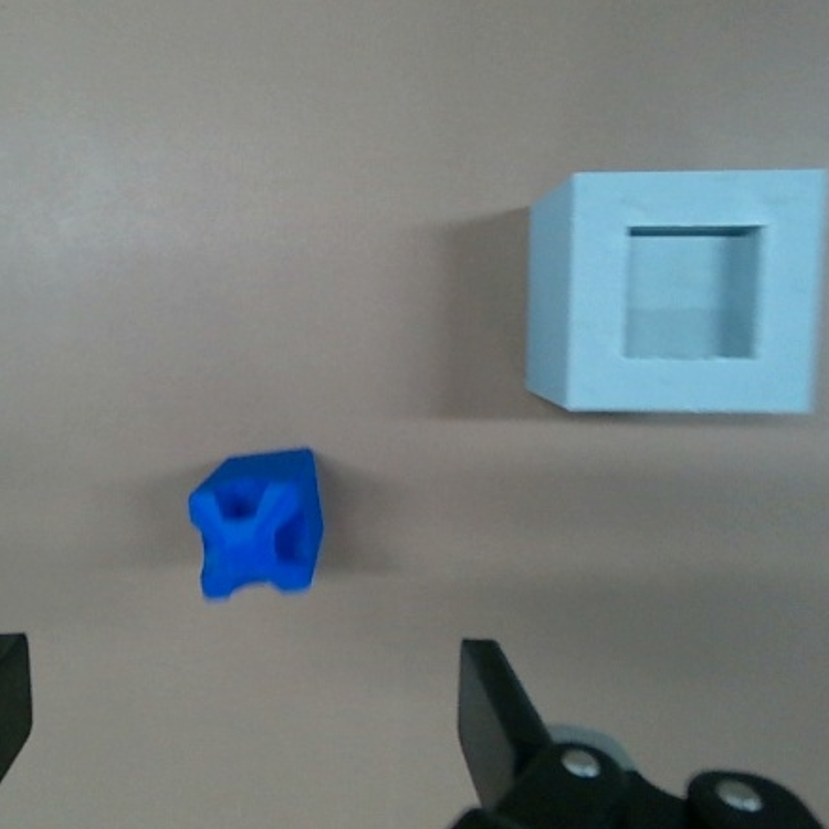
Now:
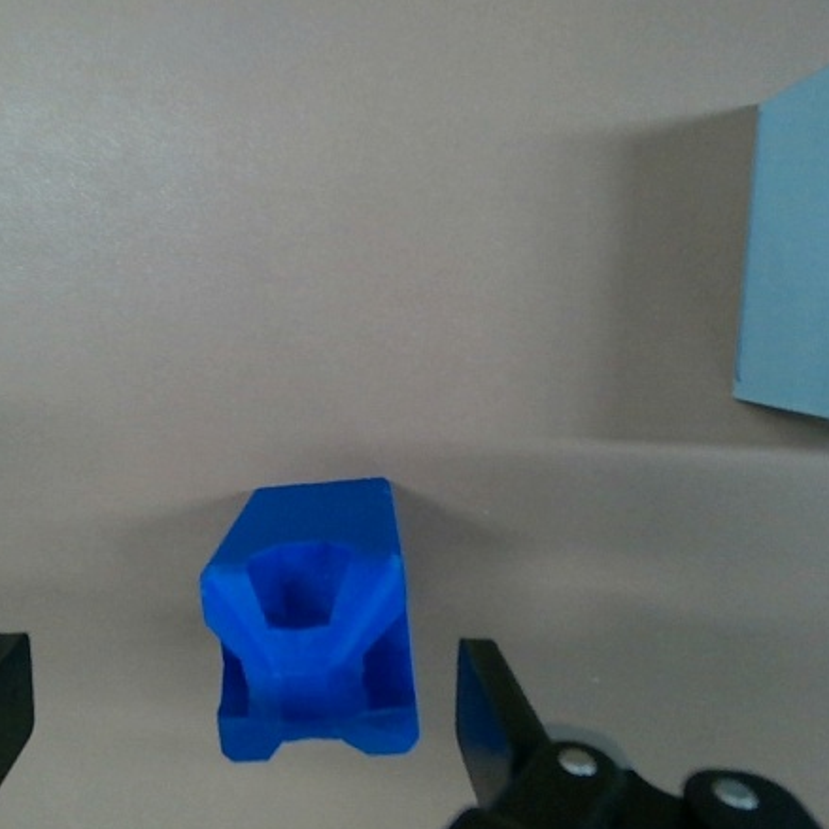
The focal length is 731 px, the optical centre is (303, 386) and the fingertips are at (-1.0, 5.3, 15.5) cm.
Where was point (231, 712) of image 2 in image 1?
[207, 572]
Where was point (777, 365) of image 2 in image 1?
[550, 370]
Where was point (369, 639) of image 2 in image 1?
[279, 523]
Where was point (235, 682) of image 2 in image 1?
[210, 558]
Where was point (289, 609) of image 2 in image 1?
[238, 513]
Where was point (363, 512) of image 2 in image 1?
[293, 467]
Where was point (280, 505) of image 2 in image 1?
[242, 466]
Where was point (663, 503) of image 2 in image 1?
[487, 459]
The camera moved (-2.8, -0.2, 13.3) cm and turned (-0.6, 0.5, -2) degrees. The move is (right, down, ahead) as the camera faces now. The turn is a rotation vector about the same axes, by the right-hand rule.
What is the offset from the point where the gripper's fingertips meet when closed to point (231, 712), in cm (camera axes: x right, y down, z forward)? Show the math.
In image 1: (207, 572)
Lens distortion: small
Without the rotation = (207, 572) rotated by (0.6, -0.5, 2) degrees = (194, 561)
Disparity in y = 561 - 712 = -151 px
Pixels from centre = 561 - 386 = 175 px
Depth = (focal length * move down - pixels from centre * move ahead) / disparity = (731 * (-0.2) - 175 * 13.3) / (-151) = (-146.2 - 2327.5) / (-151) = -2473.7 / (-151) = 16.4 cm
Right of the camera = (x - centre x) * depth / focal length = (231 - 303) * 16.4 / 731 = -1.6 cm
Down from the camera = (y - centre y) * depth / focal length = (712 - 386) * 16.4 / 731 = 7.3 cm
Offset = (right, down, depth) - fingertips = (-1.6, 7.3, 16.4) - (-1.0, 5.3, 15.5) = (-0.6, 2.0, 0.9) cm
Would closing now pinch that exact spot? no
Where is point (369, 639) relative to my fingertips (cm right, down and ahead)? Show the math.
In image 1: (279, 523)
Lens distortion: small
Without the rotation = (279, 523) rotated by (0.6, -0.5, 2) degrees = (268, 514)
Disparity in y = 514 - 639 = -125 px
Pixels from centre = 514 - 386 = 128 px
Depth = (focal length * move down - pixels from centre * move ahead) / disparity = (731 * (-0.2) - 128 * 13.3) / (-125) = (-146.2 - 1702.4) / (-125) = -1848.6 / (-125) = 14.8 cm
Right of the camera = (x - centre x) * depth / focal length = (369 - 303) * 14.8 / 731 = 1.3 cm
Down from the camera = (y - centre y) * depth / focal length = (639 - 386) * 14.8 / 731 = 5.1 cm
Offset = (right, down, depth) - fingertips = (1.3, 5.1, 14.8) - (-1.0, 5.3, 15.5) = (2.3, -0.2, -0.7) cm
Would closing now pinch that exact spot? maybe
